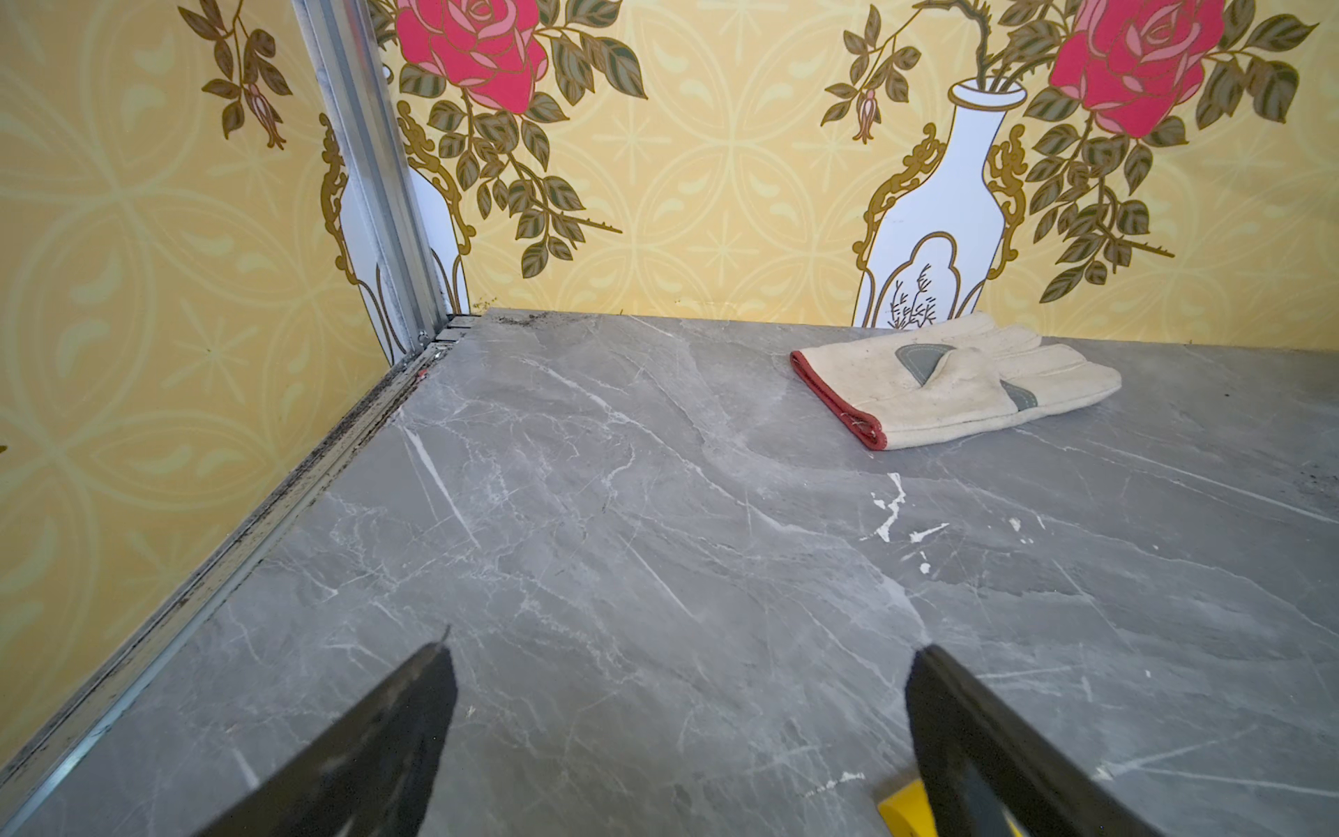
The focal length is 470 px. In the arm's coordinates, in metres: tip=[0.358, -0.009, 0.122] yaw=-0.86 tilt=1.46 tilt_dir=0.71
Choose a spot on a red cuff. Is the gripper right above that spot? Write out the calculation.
Red cuff: pixel (840, 402)
Going straight down, the gripper lands: below the picture
Gap right in the picture ≈ 0.131 m
Gap up in the picture ≈ 0.254 m
Picture right, in the arm's axes = (cos(yaw), sin(yaw)) = (cos(-0.86), sin(-0.86)) = (0.652, -0.758)
Picture up, in the arm's axes = (-sin(yaw), cos(yaw)) = (0.758, 0.652)
Move = gap right × picture right + gap up × picture up = 0.131 × (0.652, -0.758) + 0.254 × (0.758, 0.652) = (0.278, 0.066) m
Target = tip + move = (0.358, -0.009) + (0.278, 0.066) = (0.636, 0.057) m
Distance to move = √(0.278² + 0.066²) = 0.286 m
Lined up (within 0.02 m)? 0.286 ≥ 0.02, so no
